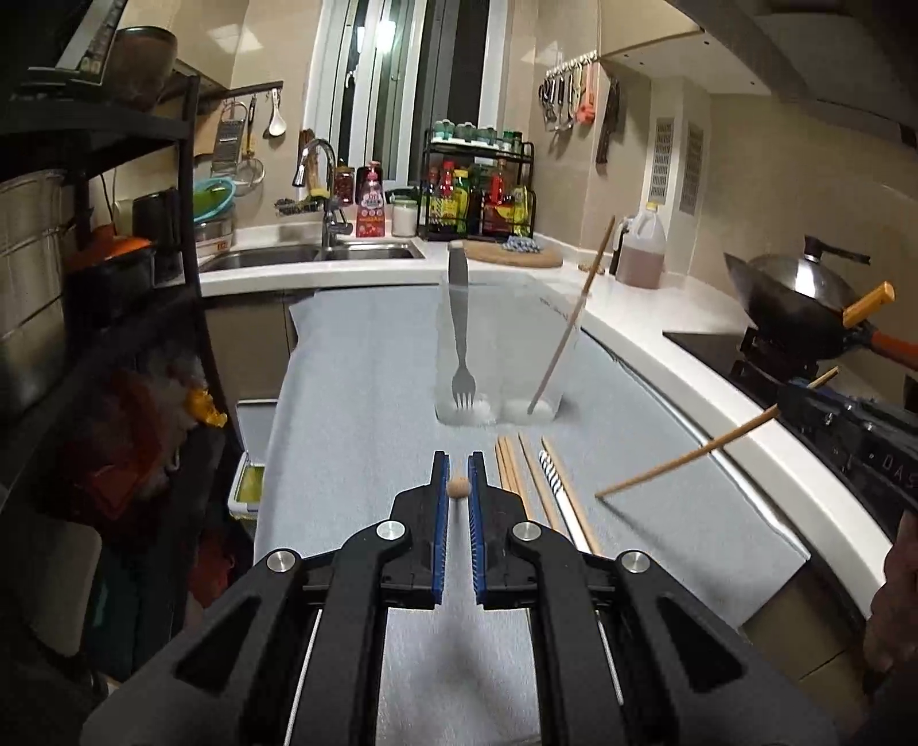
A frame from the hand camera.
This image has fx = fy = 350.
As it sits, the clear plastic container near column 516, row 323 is 6.0 in tall.
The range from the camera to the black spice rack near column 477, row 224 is 48.0 in.
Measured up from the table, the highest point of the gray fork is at 7.2 in.
